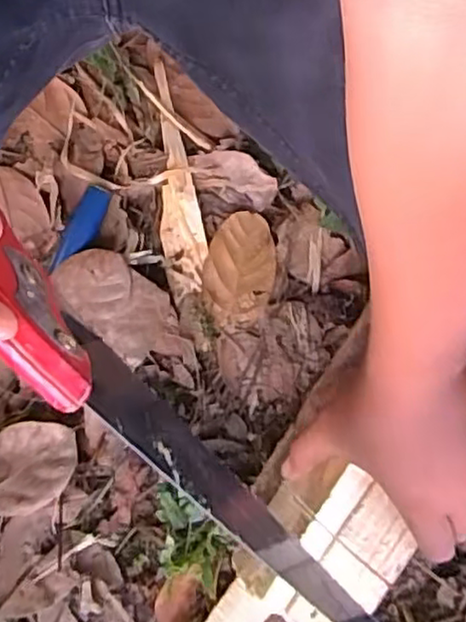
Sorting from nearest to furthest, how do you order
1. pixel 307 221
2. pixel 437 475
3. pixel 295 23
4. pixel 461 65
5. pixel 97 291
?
pixel 461 65 < pixel 295 23 < pixel 437 475 < pixel 97 291 < pixel 307 221

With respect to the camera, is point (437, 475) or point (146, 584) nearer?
point (437, 475)

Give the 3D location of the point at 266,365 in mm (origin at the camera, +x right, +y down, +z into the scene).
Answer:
(27, 43, 595)

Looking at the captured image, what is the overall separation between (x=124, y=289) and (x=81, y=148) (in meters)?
0.14

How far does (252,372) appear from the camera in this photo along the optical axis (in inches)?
23.39

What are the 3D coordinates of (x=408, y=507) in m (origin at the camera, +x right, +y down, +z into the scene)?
(0.103, 0.112, 0.443)

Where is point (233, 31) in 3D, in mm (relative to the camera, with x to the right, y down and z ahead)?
(1, -161, 368)

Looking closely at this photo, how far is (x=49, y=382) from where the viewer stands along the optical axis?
276 mm

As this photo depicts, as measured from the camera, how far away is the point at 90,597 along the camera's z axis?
1.847 feet

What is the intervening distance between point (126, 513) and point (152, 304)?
16.7 cm

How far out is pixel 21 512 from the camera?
544mm

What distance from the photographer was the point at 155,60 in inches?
22.98

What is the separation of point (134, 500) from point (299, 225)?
0.873ft

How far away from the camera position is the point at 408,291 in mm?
322

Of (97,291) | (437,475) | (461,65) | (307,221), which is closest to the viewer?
(461,65)

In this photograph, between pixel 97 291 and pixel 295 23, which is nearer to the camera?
pixel 295 23

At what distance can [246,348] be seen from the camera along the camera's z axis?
0.59 m

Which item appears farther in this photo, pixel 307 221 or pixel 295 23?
pixel 307 221

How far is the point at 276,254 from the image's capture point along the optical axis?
1.960ft

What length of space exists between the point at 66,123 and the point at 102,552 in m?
0.36

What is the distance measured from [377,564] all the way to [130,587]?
216mm

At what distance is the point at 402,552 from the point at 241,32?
0.33m

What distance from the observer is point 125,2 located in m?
0.36
